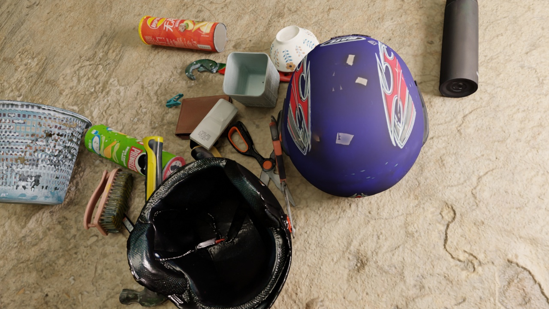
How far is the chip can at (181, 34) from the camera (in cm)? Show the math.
Edge pixels: (137, 29), (226, 38)
Actual size parallel to the image plane ≈ 21.9 cm
Size in pixels = sqrt((226 - 137)^2 + (38 - 29)^2) = 89 px
Focal length ≈ 390 px
Depth = focal length * actual size / size in pixels = 390 * 21.9 / 89 = 96.0 cm
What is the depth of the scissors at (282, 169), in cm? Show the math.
Edge pixels: (272, 115), (293, 237)
Actual size parallel to the image plane ≈ 22.6 cm
Size in pixels = sqrt((293 - 272)^2 + (237 - 115)^2) = 124 px
Depth = focal length * actual size / size in pixels = 390 * 22.6 / 124 = 71.1 cm
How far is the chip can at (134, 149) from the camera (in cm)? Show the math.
Edge pixels: (85, 133), (176, 170)
Actual size parallel to the image plane ≈ 21.2 cm
Size in pixels = sqrt((176 - 85)^2 + (170 - 133)^2) = 98 px
Depth = focal length * actual size / size in pixels = 390 * 21.2 / 98 = 84.4 cm
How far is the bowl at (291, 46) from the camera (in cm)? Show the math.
Edge pixels: (311, 31), (276, 69)
Actual size parallel to the image plane ≈ 11.2 cm
Size in pixels = sqrt((311 - 276)^2 + (69 - 31)^2) = 52 px
Depth = focal length * actual size / size in pixels = 390 * 11.2 / 52 = 84.0 cm
